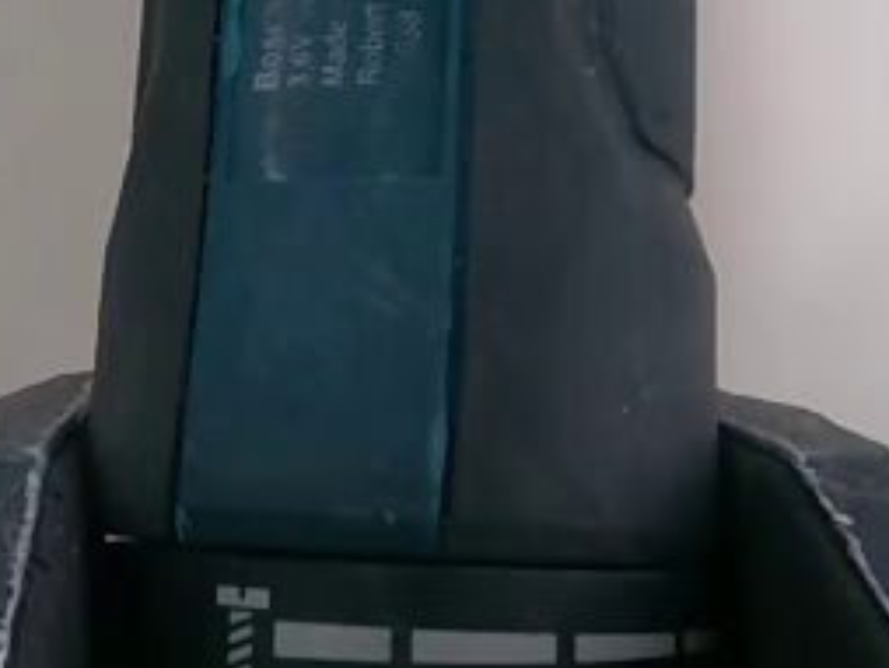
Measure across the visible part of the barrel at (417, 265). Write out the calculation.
True size ≈ 3.3 cm
Edge pixels: (107, 270), (705, 261)
Apparent size = √((705 − 107)² + (270 − 261)²) = 598 px
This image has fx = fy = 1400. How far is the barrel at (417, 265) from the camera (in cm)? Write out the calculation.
Depth = focal length × true size / apparent size = 1400 × 3.3 / 598 = 7.7 cm
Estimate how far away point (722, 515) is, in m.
0.08
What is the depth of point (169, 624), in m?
0.07
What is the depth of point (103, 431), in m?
0.08
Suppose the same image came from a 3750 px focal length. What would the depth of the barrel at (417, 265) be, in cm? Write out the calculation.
Depth = focal length × true size / apparent size = 3750 × 3.3 / 598 = 20.7 cm
